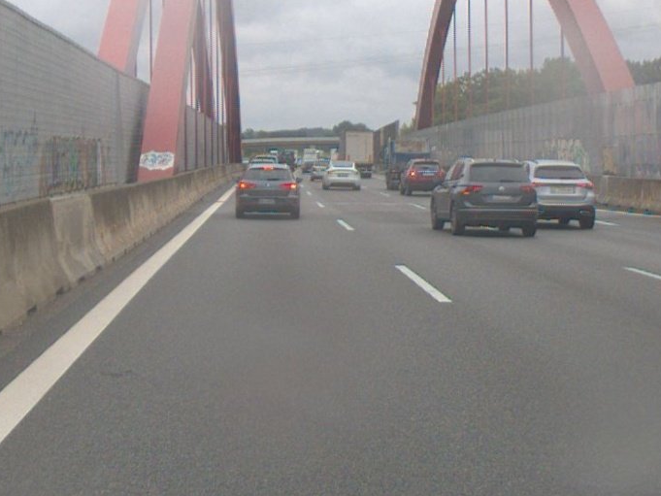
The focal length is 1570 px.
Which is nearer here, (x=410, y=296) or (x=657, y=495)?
(x=657, y=495)

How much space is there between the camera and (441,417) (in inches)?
382

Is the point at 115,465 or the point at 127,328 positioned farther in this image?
the point at 127,328

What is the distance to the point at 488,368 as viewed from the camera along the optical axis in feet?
39.0

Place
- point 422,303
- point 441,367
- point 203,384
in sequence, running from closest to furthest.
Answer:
1. point 203,384
2. point 441,367
3. point 422,303

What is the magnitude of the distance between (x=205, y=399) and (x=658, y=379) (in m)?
3.41

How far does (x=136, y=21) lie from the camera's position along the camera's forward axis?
72226 mm

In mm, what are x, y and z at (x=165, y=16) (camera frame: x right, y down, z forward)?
(-7718, -10268, 72704)

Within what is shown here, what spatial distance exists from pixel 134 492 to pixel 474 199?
25.9m

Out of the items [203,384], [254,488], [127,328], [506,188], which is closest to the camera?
[254,488]

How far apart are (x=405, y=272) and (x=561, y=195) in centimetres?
1610

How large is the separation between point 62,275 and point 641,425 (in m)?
9.81

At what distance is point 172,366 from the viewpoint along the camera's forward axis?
11940mm

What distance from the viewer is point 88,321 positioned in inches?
585

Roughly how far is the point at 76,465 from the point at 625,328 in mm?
8153

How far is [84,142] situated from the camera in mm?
46223

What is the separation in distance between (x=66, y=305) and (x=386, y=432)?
26.8 feet

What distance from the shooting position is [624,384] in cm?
1104

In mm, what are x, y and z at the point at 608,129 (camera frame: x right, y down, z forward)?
(11365, -4635, 64313)

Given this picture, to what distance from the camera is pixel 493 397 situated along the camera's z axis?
10.5m

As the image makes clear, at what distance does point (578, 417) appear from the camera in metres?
9.66

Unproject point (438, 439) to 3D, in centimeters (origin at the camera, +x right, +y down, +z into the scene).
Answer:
(61, 103, 895)

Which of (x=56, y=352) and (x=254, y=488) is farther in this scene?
(x=56, y=352)
